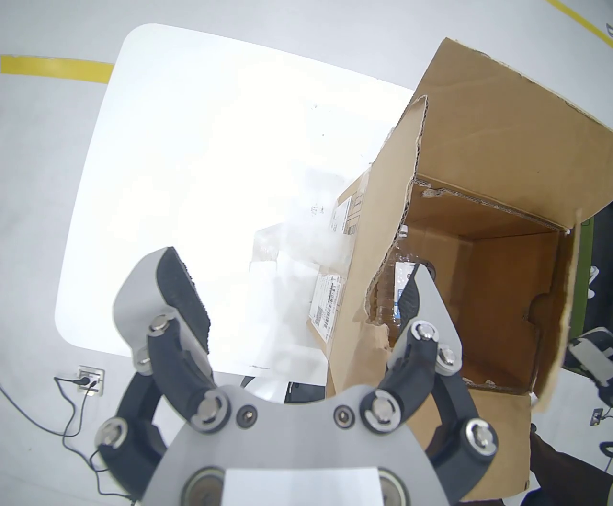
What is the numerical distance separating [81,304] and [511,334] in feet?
2.28

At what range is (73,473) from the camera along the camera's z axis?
876 mm

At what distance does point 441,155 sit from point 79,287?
0.56 m

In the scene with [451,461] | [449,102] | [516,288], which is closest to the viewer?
[451,461]

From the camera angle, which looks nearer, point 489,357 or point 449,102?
point 449,102

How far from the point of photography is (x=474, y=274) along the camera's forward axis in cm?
43.0

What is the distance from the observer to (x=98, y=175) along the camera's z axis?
0.37 metres

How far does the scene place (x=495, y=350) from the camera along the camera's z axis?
35.0 centimetres

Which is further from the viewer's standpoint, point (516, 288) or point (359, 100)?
point (359, 100)

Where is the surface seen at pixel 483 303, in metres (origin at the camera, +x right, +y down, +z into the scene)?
(0.330, 0.087, 0.395)

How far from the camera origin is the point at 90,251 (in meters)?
0.37

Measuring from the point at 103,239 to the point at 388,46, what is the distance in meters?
1.48

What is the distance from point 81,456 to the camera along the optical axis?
2.901ft

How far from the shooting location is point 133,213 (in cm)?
37.7

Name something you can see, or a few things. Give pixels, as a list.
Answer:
- box (377, 236)

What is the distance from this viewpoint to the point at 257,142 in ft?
1.32

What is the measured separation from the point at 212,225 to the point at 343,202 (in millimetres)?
224

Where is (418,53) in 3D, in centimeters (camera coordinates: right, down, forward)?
(62.2, -104.3, 111.0)
